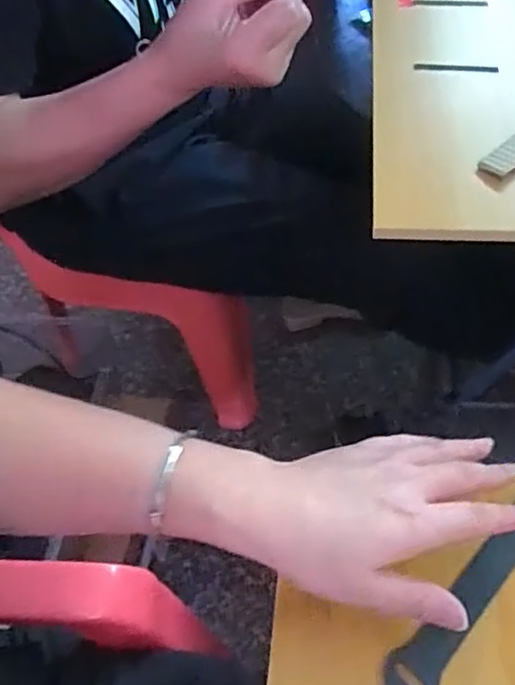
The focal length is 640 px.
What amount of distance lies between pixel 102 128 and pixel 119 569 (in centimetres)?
31.3

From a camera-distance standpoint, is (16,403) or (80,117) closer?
(16,403)

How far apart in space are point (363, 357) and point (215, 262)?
16.93 inches

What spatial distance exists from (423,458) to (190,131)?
505 mm

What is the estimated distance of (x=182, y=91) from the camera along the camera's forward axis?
46.9 centimetres

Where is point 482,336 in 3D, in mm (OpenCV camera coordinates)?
(304, -7, 836)

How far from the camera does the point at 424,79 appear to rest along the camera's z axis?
2.102 ft

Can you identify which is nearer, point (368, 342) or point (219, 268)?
point (219, 268)

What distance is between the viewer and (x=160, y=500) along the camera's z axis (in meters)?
0.33

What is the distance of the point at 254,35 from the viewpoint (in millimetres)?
418

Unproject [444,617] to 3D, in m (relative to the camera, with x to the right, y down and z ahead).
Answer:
(0.094, 0.136, 0.328)

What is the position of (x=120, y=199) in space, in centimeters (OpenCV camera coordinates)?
(-13.9, -14.8, 65.6)

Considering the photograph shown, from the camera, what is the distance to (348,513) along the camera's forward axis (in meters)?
0.32

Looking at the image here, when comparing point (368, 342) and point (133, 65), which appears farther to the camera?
point (368, 342)

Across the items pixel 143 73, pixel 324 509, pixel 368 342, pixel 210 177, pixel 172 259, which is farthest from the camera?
pixel 368 342

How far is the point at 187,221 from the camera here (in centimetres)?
67.2

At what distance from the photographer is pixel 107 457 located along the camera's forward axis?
0.34 m

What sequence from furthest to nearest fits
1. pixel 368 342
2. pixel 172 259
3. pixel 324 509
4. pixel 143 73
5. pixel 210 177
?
pixel 368 342, pixel 172 259, pixel 210 177, pixel 143 73, pixel 324 509

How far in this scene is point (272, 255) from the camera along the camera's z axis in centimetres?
70.6

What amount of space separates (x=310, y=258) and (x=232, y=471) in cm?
40.9

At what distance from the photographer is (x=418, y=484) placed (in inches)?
13.67

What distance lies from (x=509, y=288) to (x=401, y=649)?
0.50m

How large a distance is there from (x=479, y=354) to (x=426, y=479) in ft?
1.87
